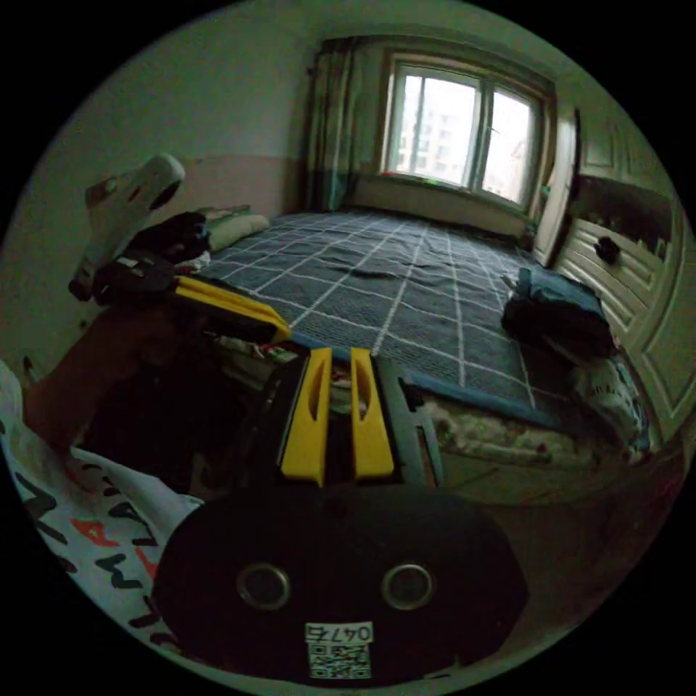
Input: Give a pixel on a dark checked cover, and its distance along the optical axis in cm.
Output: (405, 283), 74.5 cm
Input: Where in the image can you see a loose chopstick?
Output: I'd need a view that shows the loose chopstick, and this one doesn't.
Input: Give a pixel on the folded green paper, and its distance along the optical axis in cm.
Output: This image doesn't seem to have a folded green paper in it.
